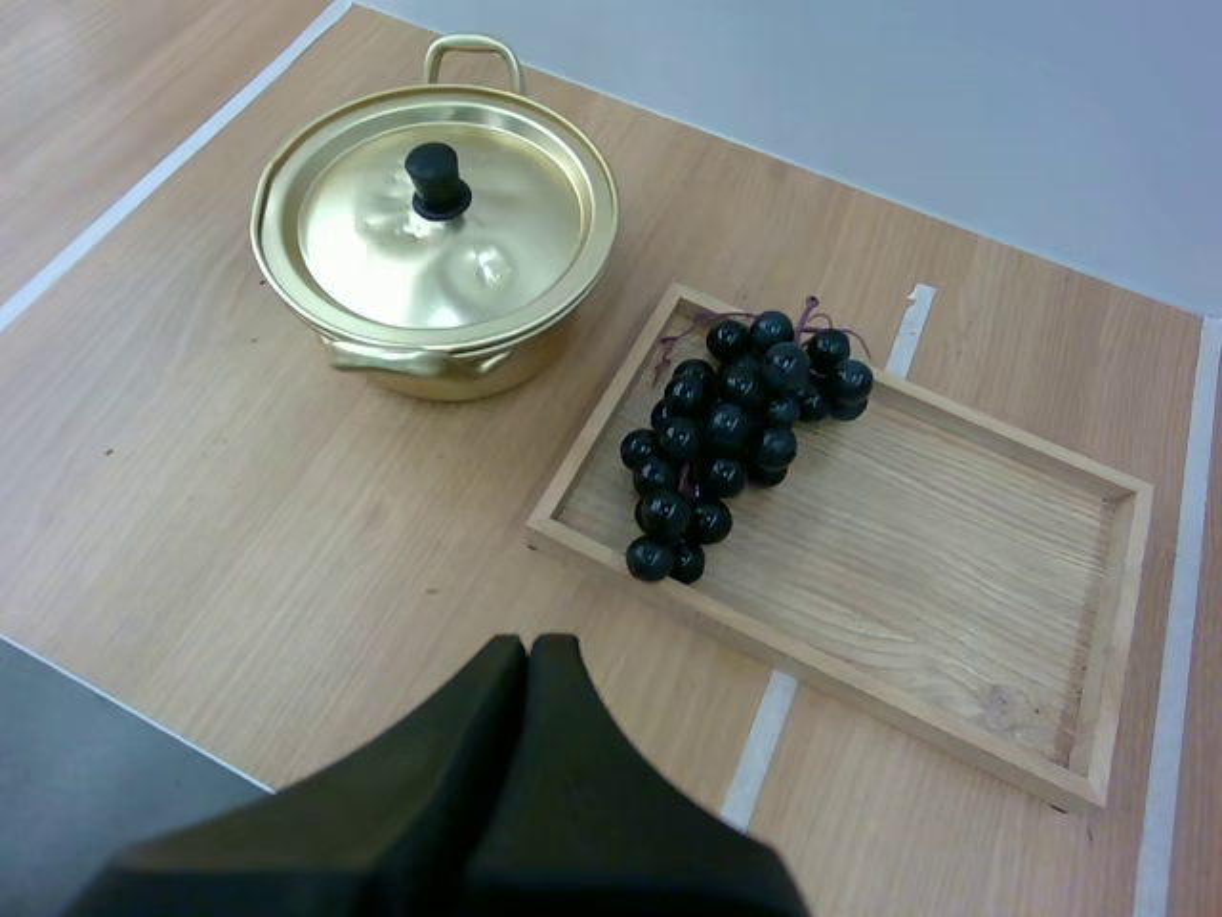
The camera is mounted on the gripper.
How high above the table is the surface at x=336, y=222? ~73 mm
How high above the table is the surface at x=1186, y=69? ~101 mm
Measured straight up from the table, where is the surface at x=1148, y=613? ~0 mm
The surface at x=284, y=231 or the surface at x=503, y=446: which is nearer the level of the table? the surface at x=503, y=446
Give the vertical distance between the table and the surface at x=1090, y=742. ~22 mm
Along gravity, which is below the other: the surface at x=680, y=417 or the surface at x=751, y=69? the surface at x=751, y=69
